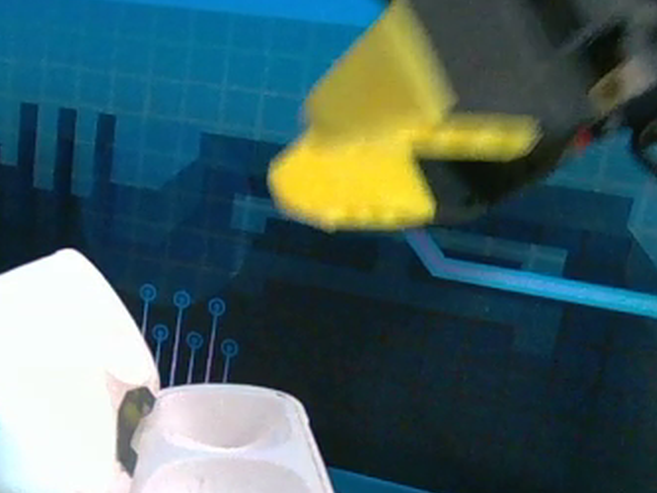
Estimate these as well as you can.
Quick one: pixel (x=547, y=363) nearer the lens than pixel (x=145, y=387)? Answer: no
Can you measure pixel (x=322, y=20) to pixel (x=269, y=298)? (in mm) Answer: Looks like 257 mm.
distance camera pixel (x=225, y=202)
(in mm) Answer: About 723 mm from the camera.
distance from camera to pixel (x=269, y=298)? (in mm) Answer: The camera is 732 mm from pixel (x=269, y=298).
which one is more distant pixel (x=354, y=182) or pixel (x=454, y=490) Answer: It's pixel (x=454, y=490).
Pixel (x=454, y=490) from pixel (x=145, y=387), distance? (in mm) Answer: About 696 mm apart.
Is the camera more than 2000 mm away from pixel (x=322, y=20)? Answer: no
